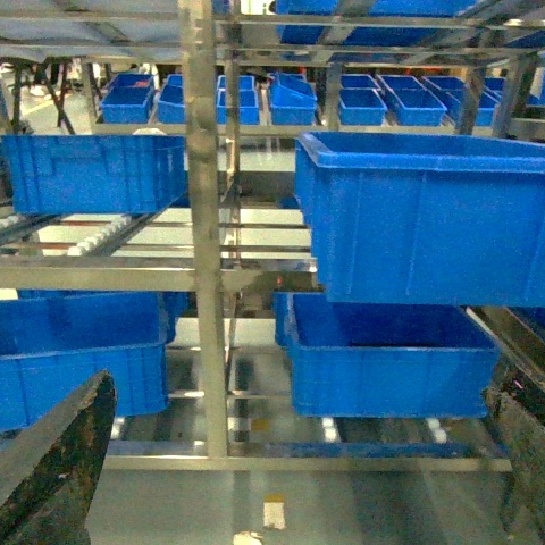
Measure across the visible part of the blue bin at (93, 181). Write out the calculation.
Actual span ≈ 15.4 cm
Endpoints: (93, 135), (93, 212)
Span in the image = 212 − 135 = 77 px
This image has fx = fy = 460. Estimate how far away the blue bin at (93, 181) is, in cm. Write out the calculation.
Depth = focal length × actual span ÷ span in the image = 460 × 15.4 ÷ 77 = 92.0 cm
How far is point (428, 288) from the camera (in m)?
0.536
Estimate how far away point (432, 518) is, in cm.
107.5
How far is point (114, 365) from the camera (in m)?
0.915
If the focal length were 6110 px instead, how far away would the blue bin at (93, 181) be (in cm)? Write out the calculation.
Depth = focal length × actual span ÷ span in the image = 6110 × 15.4 ÷ 77 = 1222.0 cm
